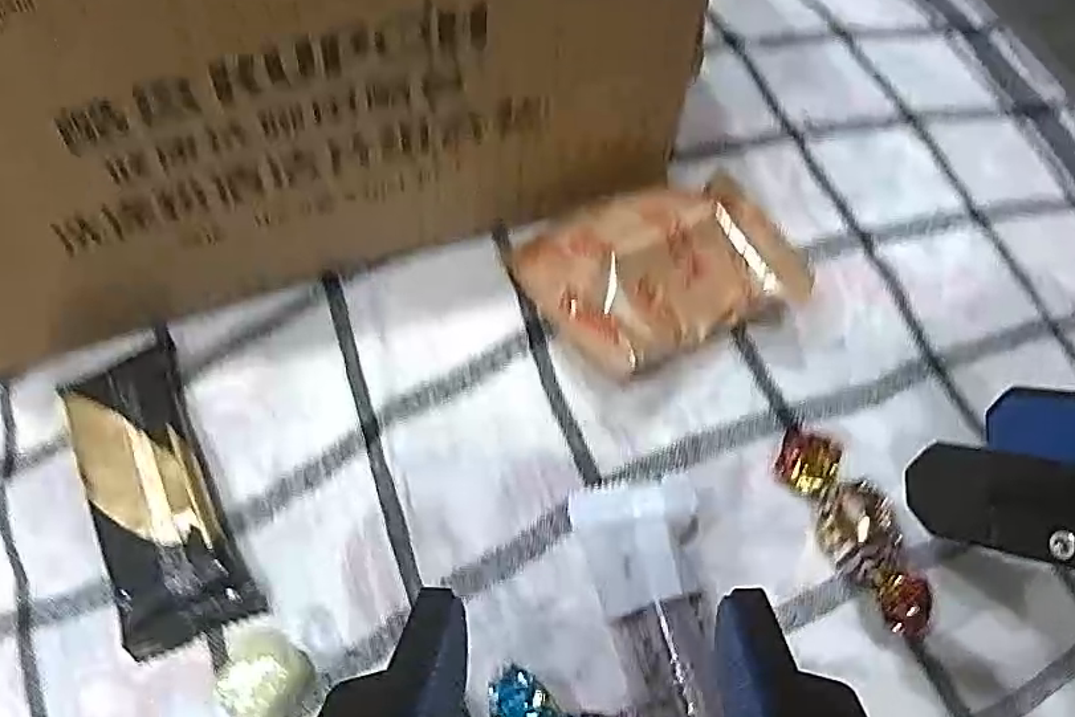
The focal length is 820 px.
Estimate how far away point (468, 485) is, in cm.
22.0
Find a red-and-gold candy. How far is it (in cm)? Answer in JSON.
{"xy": [852, 532], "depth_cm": 21.4}
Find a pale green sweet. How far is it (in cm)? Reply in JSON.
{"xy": [265, 677], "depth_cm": 18.1}
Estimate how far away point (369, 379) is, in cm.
23.1
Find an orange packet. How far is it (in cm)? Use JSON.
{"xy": [654, 280], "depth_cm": 21.8}
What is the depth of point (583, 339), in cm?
21.0
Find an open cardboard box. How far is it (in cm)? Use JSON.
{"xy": [282, 35], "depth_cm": 15.5}
